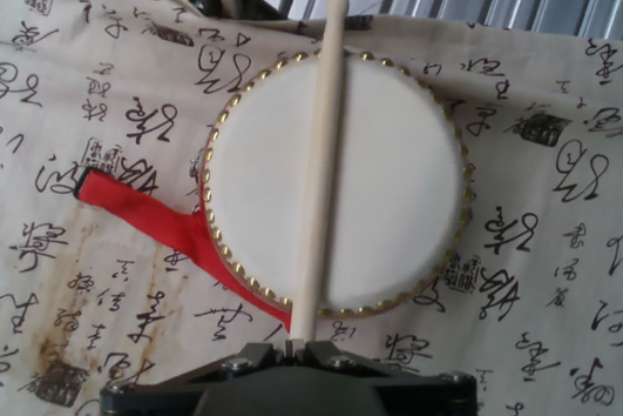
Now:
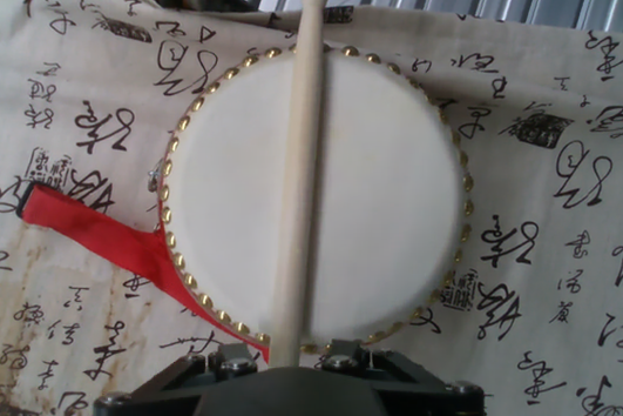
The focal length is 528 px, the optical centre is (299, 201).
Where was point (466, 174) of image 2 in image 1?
[466, 165]
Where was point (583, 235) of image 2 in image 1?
[580, 227]
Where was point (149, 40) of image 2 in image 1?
[191, 44]
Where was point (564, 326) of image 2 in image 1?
[560, 310]
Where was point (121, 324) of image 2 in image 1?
[161, 294]
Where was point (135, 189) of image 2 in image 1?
[176, 176]
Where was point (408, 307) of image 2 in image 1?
[412, 279]
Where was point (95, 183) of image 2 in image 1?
[142, 170]
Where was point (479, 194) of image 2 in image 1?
[484, 187]
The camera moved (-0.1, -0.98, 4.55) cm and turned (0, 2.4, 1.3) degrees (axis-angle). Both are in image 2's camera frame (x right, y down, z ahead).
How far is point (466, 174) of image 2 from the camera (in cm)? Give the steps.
Same point in image 1: (466, 165)
Lens distortion: small
With the camera's turn undone = (466, 165) rotated by (0, -2.4, -1.3) degrees = (441, 162)
Disparity in x = 441 - 466 = -25 px
Pixels from centre = 441 - 299 = 142 px
Depth = (focal length * move right - pixels from centre * move ahead) / disparity = (528 * (-0.1) - 142 * 4.55) / (-25) = (-52.8 - 646.1) / (-25) = -698.9 / (-25) = 28.0 cm
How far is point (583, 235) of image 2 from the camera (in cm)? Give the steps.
Same point in image 1: (580, 227)
Lens distortion: small
With the camera's turn undone = (580, 227) rotated by (0, -2.4, -1.3) degrees = (553, 220)
Disparity in x = 553 - 583 = -30 px
Pixels from centre = 553 - 299 = 254 px
Depth = (focal length * move right - pixels from centre * move ahead) / disparity = (528 * (-0.1) - 254 * 4.55) / (-30) = (-52.8 - 1155.7) / (-30) = -1208.5 / (-30) = 40.3 cm
